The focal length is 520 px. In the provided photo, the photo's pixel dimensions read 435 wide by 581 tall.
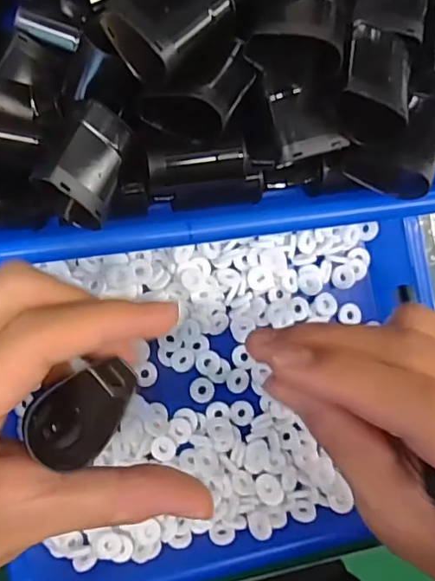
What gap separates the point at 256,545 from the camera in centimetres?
29.1

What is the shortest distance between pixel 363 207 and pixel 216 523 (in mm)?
186

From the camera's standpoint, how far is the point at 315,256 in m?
0.308

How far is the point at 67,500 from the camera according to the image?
158 mm

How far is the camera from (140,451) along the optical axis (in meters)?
0.277

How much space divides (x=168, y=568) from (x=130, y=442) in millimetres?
70

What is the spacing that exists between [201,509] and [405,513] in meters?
0.065

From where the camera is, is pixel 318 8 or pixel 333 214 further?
pixel 333 214

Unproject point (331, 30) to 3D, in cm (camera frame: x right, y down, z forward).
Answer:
(4.2, -10.1, 20.7)

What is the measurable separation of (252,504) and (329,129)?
0.657 feet

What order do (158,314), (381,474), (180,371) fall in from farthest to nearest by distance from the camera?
(180,371) → (381,474) → (158,314)

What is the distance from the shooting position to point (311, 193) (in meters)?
0.267

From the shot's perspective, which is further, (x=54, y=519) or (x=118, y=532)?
(x=118, y=532)

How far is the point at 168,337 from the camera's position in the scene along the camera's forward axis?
28.9 centimetres

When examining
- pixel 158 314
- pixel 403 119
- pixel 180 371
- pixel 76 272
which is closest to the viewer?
pixel 158 314

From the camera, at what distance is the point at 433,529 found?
17.9cm

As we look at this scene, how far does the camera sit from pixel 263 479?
30.0 cm

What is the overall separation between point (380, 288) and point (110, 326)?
21.1cm

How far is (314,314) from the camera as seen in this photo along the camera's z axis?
31.3 cm

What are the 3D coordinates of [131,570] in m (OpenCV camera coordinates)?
(-0.047, 0.146, 0.278)

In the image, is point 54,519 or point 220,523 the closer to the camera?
point 54,519

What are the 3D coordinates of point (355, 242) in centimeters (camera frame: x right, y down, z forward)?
(7.5, -2.8, 31.5)

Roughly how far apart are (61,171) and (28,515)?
11.8cm
